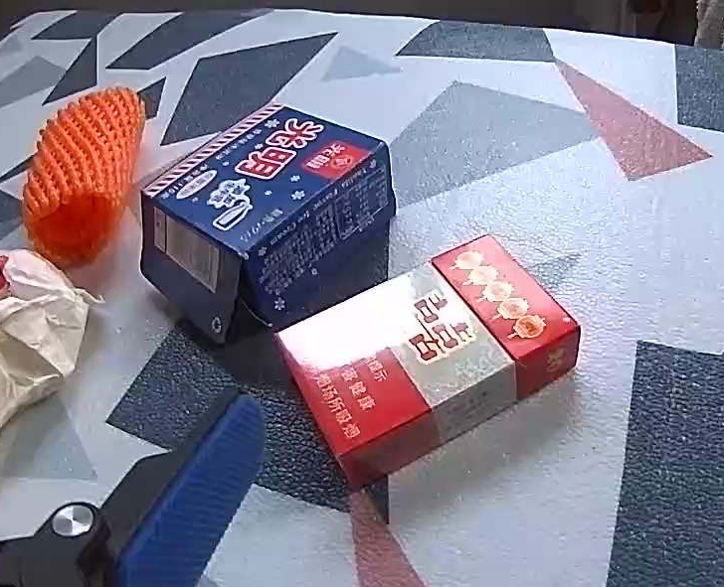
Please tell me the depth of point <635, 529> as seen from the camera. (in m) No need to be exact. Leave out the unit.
0.16

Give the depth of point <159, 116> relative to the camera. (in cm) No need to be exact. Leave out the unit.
40

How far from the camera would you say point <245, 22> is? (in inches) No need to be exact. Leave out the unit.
20

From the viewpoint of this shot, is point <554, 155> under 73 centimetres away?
Yes

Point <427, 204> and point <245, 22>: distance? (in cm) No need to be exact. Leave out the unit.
32

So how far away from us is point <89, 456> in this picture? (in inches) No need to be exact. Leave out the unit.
9

